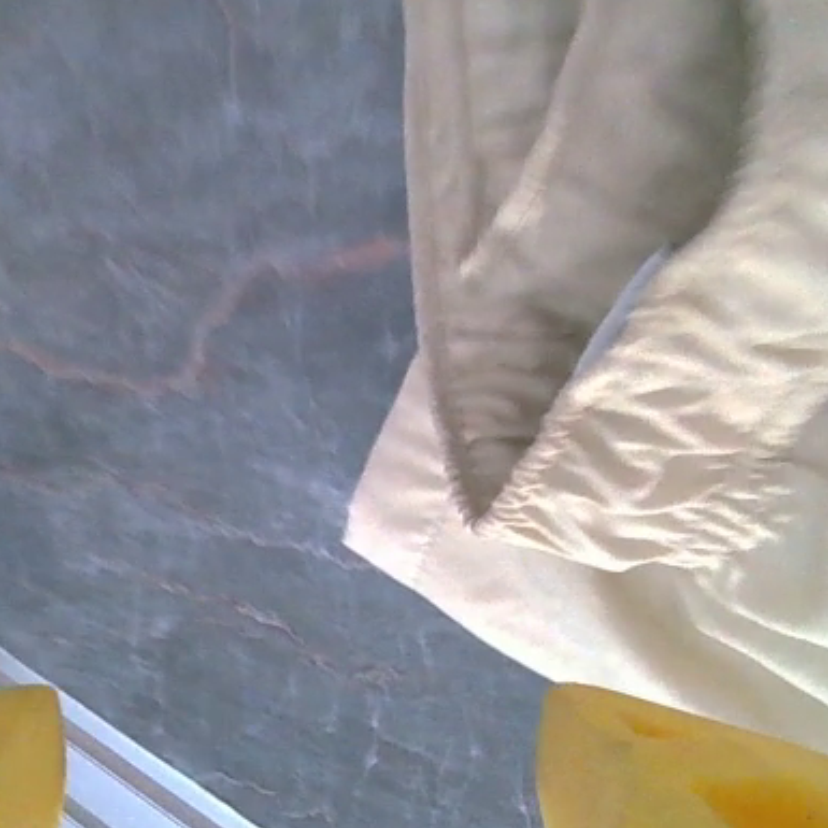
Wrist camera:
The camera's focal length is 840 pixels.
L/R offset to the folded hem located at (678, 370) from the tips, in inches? right: 2.2
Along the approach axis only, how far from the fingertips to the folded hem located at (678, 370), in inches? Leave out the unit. 1.8
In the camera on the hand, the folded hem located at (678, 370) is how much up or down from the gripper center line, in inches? up: 0.9
